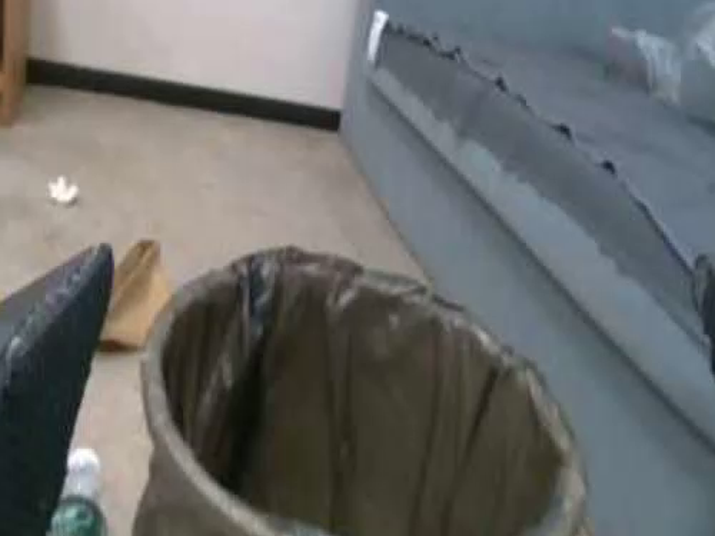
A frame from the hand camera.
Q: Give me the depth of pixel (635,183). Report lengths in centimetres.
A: 74.5 cm
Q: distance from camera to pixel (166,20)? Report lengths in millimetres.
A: 1620 mm
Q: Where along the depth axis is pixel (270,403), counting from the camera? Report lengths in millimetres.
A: 483 mm
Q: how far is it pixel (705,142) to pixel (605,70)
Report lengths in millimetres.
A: 433 mm
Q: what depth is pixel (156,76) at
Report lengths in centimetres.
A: 165.8 cm
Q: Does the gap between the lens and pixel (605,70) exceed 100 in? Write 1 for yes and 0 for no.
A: 0
